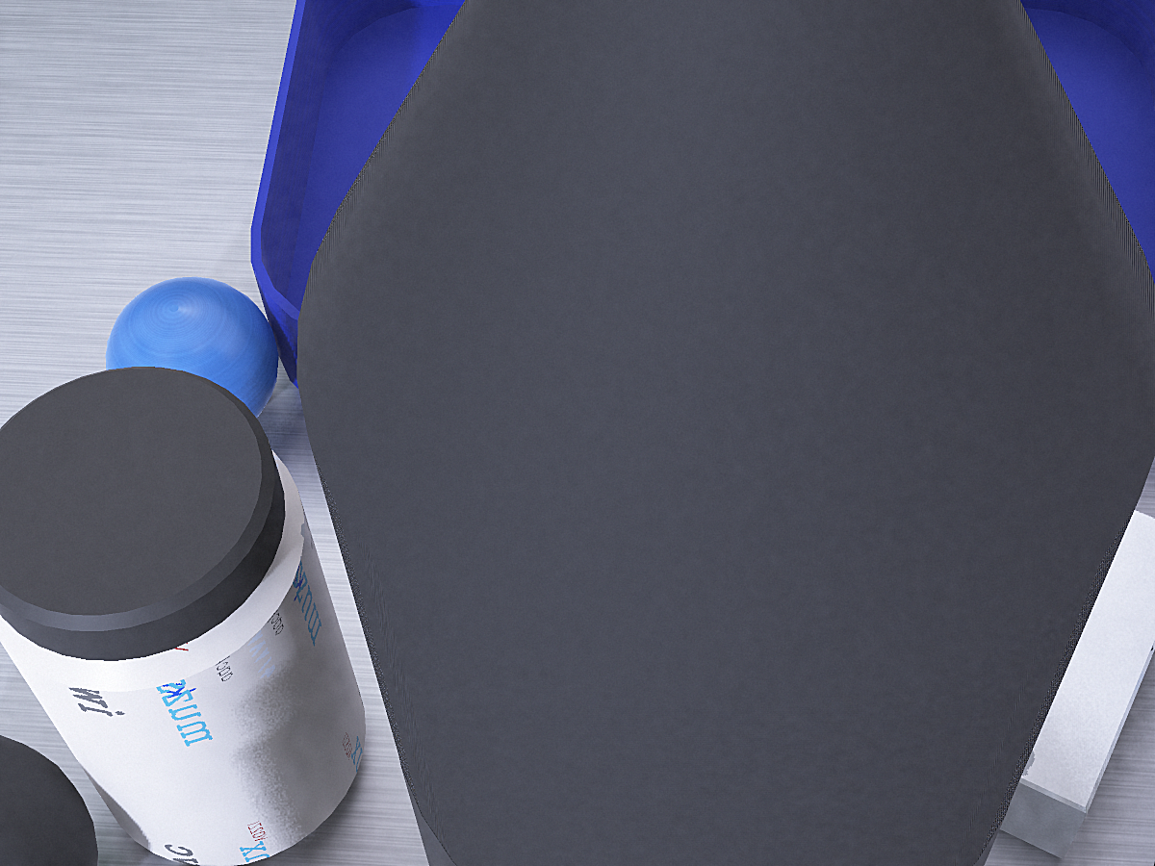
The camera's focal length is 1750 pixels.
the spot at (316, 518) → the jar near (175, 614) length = 14 centimetres
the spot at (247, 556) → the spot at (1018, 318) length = 19 centimetres
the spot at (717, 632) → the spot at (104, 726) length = 21 centimetres
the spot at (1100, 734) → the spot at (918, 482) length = 25 centimetres
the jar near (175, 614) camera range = 30 centimetres
